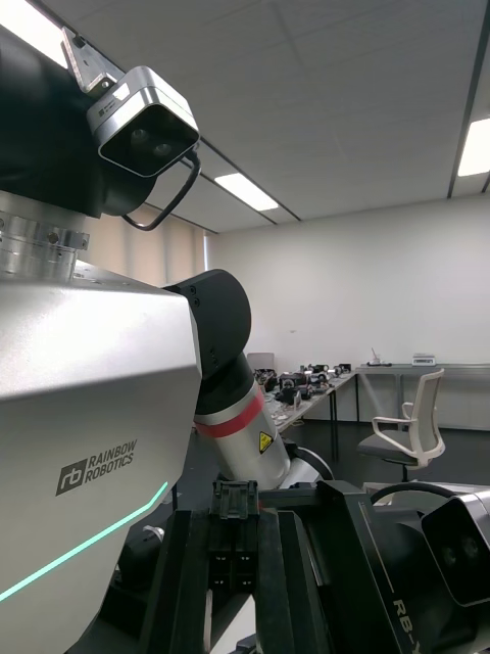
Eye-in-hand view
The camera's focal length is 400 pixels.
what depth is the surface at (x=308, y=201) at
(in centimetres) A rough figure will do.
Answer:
455 cm.
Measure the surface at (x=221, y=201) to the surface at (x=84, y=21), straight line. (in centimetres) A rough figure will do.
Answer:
270 cm.
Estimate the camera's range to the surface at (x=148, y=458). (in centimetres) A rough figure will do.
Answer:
27 cm.
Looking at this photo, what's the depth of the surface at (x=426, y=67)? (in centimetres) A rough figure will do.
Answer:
232 cm.
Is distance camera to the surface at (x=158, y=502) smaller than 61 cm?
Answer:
Yes.
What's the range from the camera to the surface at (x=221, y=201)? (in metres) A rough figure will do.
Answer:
4.61 m.
